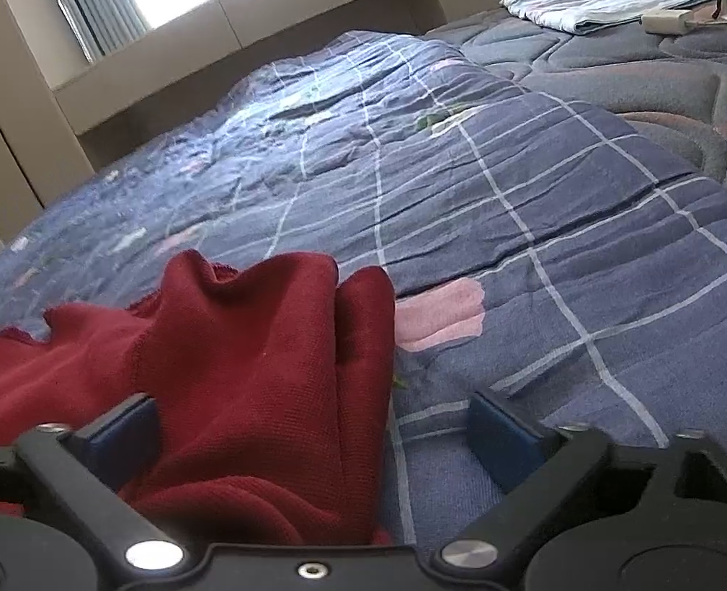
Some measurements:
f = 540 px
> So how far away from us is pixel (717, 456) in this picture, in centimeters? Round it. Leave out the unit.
8
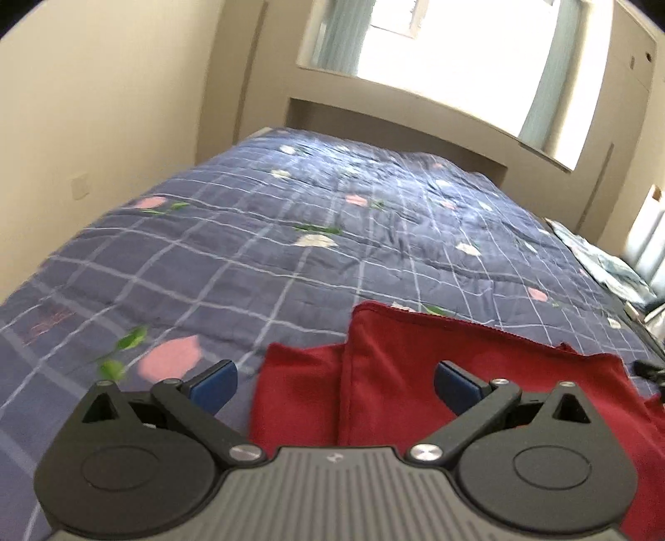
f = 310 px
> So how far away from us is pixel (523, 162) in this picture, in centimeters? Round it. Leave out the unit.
153
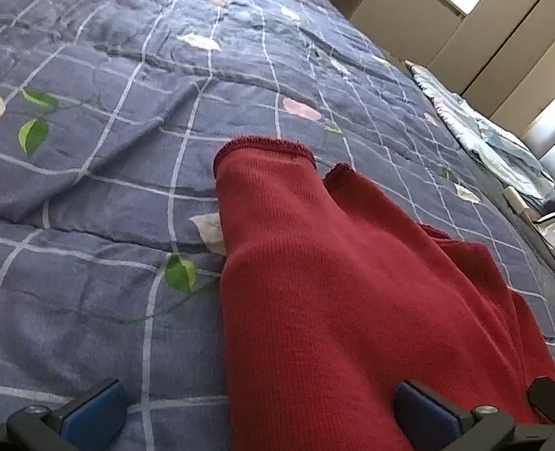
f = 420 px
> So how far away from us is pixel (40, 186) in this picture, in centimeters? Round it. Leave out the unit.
18
